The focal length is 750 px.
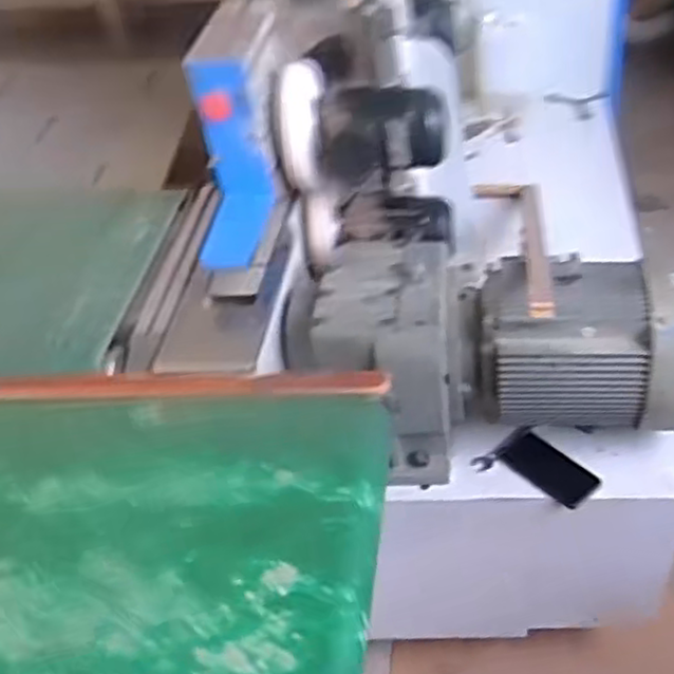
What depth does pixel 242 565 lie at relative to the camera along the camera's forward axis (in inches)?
32.85

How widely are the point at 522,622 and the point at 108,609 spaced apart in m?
1.092

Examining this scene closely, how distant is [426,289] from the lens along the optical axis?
48.16 inches

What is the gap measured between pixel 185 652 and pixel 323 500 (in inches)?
9.01

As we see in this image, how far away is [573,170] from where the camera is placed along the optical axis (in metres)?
2.373

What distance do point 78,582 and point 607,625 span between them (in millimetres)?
1216

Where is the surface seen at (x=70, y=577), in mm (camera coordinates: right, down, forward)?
(-283, 267, 864)

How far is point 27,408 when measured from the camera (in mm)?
1118

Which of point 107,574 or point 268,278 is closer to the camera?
point 107,574

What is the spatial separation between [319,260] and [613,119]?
1602 millimetres

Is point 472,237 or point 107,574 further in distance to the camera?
point 472,237

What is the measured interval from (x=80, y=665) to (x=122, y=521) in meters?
0.190

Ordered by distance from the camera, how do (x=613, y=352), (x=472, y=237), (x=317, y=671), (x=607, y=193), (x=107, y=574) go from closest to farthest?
1. (x=317, y=671)
2. (x=107, y=574)
3. (x=613, y=352)
4. (x=472, y=237)
5. (x=607, y=193)

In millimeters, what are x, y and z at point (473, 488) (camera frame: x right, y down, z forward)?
(244, 270, 1307)

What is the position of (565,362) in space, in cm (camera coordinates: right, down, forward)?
(37.1, 4.0, 118.7)

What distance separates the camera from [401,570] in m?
1.615

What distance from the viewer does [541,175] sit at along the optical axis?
7.980ft

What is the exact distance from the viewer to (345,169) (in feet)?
4.602

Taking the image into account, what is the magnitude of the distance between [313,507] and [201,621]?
0.589ft

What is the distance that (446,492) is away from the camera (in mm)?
1319

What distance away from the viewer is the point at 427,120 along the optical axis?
1.371m

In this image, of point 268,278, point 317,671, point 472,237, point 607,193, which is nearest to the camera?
point 317,671

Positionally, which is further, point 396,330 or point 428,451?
point 428,451
